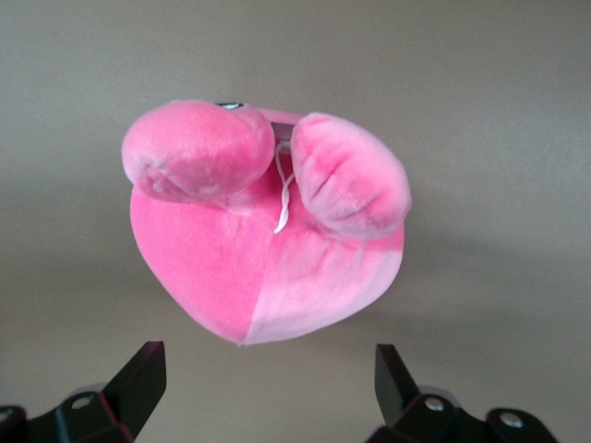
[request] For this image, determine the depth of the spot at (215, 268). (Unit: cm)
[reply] 18.0cm
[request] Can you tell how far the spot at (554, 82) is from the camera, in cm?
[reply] 28.8cm
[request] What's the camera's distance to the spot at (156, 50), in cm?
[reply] 29.8cm
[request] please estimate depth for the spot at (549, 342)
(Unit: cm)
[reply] 31.9cm
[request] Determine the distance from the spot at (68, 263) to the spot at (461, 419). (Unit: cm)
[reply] 34.3cm
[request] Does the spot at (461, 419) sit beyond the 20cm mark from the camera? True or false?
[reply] false
